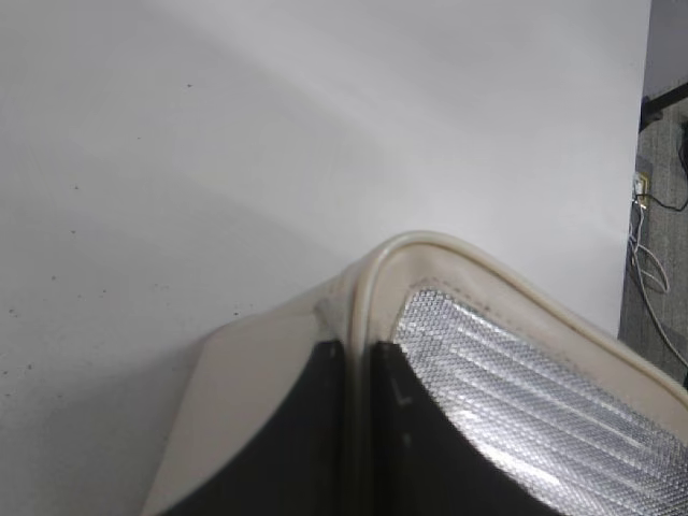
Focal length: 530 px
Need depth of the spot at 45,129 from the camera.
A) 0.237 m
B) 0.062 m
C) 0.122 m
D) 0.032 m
A)
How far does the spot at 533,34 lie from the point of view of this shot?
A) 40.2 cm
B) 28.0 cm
A)
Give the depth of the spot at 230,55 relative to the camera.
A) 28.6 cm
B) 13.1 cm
A)
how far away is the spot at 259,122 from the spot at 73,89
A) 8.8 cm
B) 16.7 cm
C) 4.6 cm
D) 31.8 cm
A)
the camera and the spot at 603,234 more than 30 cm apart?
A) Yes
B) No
A)
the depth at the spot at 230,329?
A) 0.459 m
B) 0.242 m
B)
